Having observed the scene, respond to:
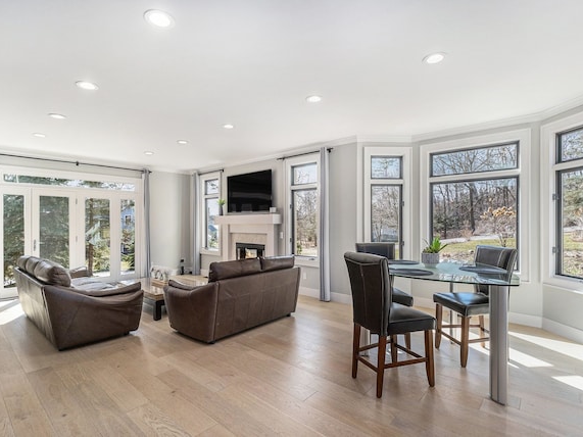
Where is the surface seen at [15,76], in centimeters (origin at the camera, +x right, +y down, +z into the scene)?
(-254, -131, 282)

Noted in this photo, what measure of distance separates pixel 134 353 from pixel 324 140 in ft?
13.4

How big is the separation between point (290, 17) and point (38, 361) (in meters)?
3.82

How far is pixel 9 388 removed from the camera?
2.54 metres

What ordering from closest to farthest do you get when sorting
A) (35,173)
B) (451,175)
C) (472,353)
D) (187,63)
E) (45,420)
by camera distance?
1. (45,420)
2. (187,63)
3. (472,353)
4. (451,175)
5. (35,173)

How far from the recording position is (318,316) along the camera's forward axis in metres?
4.49

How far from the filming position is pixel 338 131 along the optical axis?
4.74 metres

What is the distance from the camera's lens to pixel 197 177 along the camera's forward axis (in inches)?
312

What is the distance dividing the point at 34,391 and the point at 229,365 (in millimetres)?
1562

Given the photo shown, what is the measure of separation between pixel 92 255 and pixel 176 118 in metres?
4.22

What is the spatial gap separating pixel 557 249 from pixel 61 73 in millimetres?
5776

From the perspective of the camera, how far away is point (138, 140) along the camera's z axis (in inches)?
201

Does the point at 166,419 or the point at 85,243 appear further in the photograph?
the point at 85,243

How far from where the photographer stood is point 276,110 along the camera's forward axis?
12.4ft

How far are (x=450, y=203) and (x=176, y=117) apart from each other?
13.6ft

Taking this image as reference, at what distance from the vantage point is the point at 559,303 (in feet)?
12.4

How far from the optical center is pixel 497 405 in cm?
231

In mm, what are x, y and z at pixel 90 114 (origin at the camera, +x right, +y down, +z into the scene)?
(-2532, -1305, 3867)

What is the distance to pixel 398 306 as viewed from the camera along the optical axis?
2.73 metres

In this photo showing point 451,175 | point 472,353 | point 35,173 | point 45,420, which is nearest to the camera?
point 45,420

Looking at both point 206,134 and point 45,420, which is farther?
point 206,134

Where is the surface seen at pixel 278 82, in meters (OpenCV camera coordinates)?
(-0.13, -1.33, 3.00)
